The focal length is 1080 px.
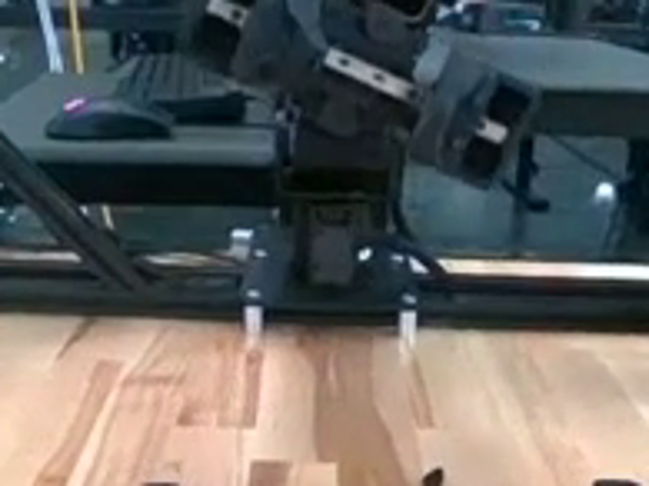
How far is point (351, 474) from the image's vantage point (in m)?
0.540

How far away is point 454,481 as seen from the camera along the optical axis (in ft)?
1.760

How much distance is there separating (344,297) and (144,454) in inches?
9.46

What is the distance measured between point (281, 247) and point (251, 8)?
0.963 feet

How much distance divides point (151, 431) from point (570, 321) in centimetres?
33.6

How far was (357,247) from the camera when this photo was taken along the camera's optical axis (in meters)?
0.767

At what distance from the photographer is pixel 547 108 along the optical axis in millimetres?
609

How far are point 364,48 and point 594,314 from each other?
311 mm

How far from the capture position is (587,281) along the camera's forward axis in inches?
32.78

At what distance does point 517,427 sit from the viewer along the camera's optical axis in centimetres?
60.4

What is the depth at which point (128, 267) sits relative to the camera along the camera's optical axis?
755 mm

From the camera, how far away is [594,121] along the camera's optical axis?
2.033ft

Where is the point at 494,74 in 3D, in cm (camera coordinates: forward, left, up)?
(58.2, -8.9, 8.7)

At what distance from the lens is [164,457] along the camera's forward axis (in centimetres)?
54.7

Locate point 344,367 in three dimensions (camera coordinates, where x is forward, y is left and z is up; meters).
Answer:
(0.680, -0.012, -0.079)

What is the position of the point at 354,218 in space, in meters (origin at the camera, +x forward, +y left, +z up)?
(0.757, -0.020, 0.016)
